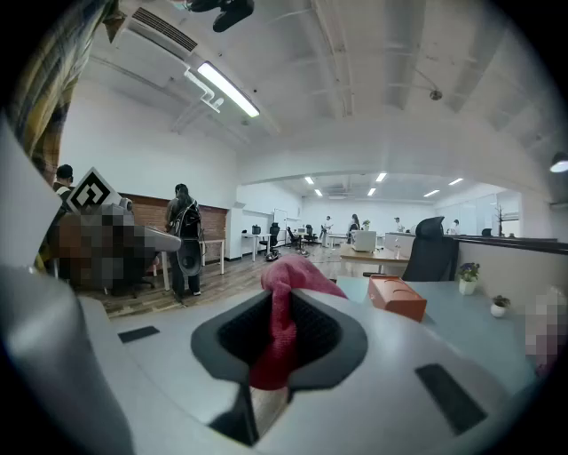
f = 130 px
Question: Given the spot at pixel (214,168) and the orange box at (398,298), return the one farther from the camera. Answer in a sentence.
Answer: I'd go with the spot at pixel (214,168).

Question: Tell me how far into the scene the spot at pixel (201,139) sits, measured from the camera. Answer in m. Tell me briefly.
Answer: Somewhere near 2.52 m.

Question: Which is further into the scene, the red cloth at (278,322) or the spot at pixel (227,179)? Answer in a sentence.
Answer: The spot at pixel (227,179) is further away.

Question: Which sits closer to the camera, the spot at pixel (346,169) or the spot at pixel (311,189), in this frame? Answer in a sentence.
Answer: That's the spot at pixel (346,169).

